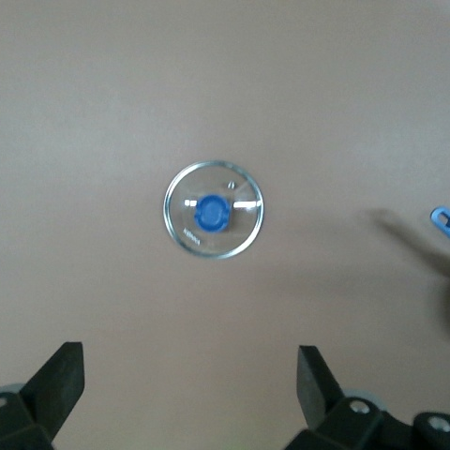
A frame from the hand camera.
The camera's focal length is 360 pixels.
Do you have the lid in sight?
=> Yes
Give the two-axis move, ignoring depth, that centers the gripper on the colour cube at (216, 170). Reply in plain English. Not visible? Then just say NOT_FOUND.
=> NOT_FOUND
